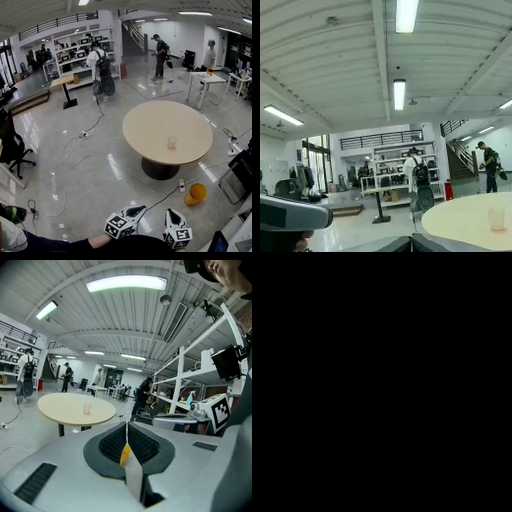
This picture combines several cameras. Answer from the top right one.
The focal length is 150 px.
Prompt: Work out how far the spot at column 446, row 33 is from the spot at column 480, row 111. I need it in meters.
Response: 3.75 metres

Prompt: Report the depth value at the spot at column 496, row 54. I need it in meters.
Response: 2.15 metres

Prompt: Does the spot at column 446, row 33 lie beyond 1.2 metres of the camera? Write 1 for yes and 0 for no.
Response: 1

